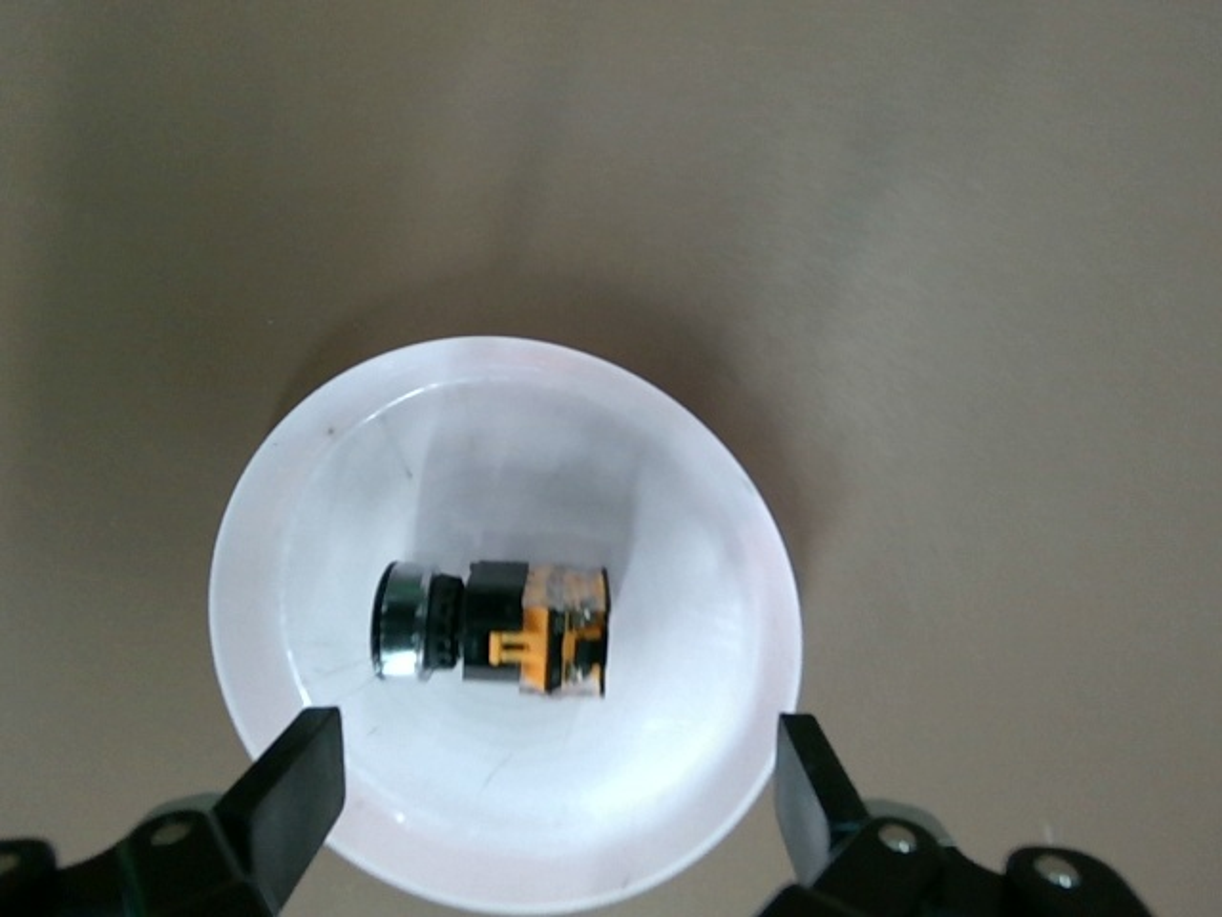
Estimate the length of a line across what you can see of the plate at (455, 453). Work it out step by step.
Physical size: about 18.6 cm
Opposite edges: (309, 396), (706, 851)
Apparent size = sqrt((706 - 309)^2 + (851 - 396)^2) = 604 px
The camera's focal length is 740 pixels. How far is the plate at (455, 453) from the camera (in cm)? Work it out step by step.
Depth = focal length * physical size / apparent size = 740 * 18.6 / 604 = 22.8 cm
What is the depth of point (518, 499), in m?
0.235
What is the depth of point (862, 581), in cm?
23.1
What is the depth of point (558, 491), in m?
0.233
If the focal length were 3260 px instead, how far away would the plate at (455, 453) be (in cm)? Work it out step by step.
Depth = focal length * physical size / apparent size = 3260 * 18.6 / 604 = 100.4 cm
